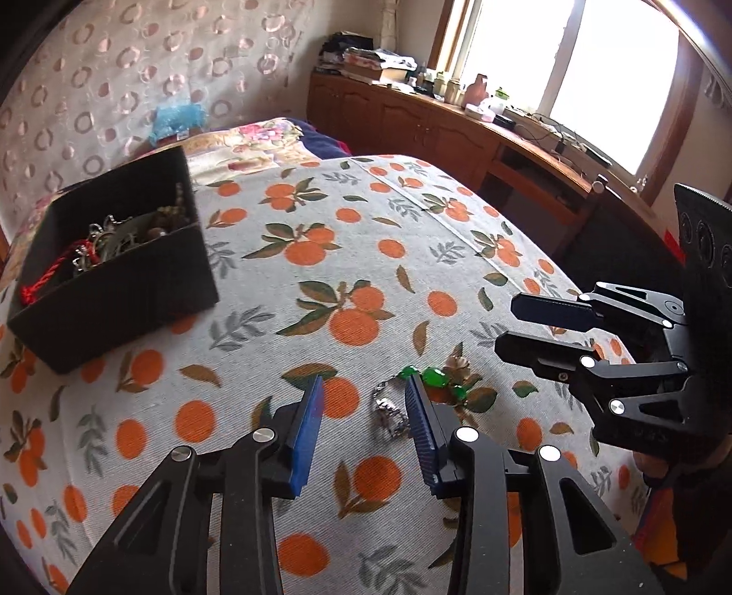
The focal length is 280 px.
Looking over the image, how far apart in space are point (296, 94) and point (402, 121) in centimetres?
96.2

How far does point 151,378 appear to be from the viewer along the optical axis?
0.111 meters

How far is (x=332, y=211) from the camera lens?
0.220m

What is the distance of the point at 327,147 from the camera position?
99.9 centimetres

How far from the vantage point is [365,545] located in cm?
8.9

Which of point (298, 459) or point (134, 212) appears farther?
point (134, 212)

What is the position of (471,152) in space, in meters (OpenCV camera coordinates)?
(0.472, -0.708, 1.045)

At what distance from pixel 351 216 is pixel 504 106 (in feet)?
4.988

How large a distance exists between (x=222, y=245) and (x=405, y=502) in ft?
0.623

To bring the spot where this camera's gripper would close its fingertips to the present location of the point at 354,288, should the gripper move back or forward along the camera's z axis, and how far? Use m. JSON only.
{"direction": "forward", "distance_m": 0.044}

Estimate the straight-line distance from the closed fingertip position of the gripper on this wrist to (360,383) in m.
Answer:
0.007

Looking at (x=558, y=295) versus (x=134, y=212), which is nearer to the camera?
(x=134, y=212)

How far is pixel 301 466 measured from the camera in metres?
0.071

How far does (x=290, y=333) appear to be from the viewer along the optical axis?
0.480ft

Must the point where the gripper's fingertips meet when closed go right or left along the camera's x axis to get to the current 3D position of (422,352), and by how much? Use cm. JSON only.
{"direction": "right", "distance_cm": 3.2}

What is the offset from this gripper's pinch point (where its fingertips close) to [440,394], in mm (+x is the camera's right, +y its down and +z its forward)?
(40, 9, 11)

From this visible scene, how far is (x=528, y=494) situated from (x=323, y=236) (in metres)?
0.193

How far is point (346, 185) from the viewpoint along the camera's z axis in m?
0.253

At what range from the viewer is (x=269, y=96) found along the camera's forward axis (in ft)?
4.730

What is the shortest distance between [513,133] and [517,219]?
0.505 metres

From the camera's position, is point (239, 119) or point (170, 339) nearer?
point (170, 339)

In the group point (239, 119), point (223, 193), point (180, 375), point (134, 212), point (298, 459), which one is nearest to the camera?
point (298, 459)

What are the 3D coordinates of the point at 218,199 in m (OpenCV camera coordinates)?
(-0.128, -0.097, 0.206)

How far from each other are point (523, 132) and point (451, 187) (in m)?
1.295

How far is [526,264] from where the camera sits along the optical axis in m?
0.237

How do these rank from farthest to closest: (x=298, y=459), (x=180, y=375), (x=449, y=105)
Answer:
(x=449, y=105), (x=180, y=375), (x=298, y=459)

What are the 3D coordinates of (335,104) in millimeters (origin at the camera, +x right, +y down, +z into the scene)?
(-204, -1383, 1501)
